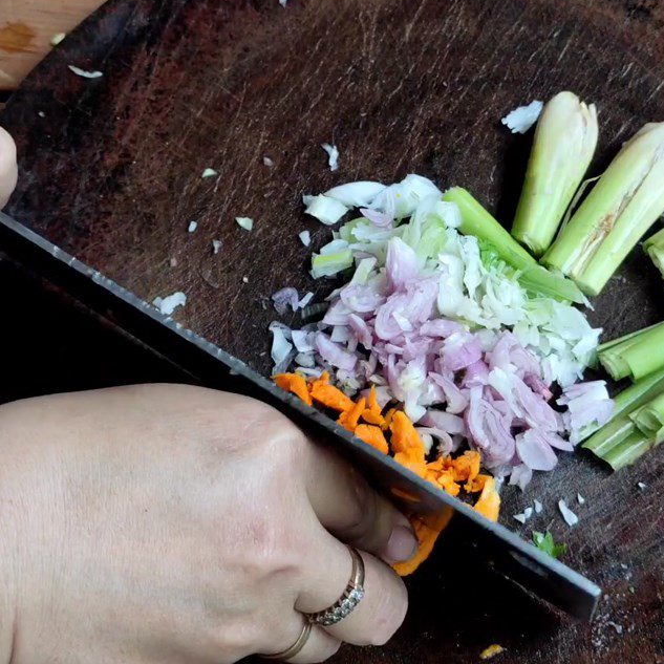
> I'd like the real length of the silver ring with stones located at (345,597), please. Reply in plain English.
I'd say 0.018 m.
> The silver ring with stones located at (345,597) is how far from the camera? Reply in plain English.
Maybe 0.346 m.
